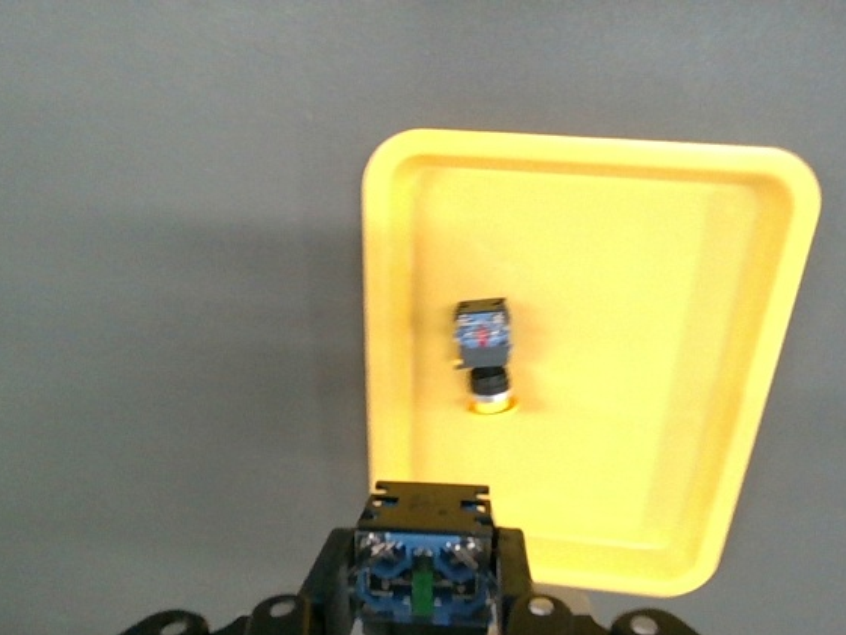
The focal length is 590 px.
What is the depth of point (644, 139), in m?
0.35
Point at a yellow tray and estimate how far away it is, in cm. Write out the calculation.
Position in the image: (644, 260)
Endpoints: (367, 352), (771, 375)
Apparent size = √((771 − 367)² + (375 − 352)²) = 405 px
Physical size ≈ 26.5 cm
Depth = focal length × physical size ÷ apparent size = 590 × 26.5 ÷ 405 = 38.6 cm
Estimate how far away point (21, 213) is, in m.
0.42
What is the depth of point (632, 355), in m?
0.41
